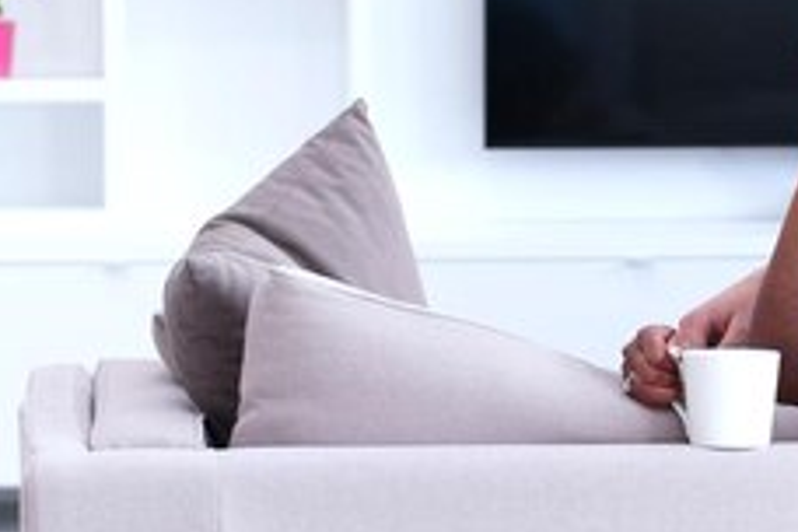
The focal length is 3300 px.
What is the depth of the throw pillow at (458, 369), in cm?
268.6
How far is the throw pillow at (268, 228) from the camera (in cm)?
328.3
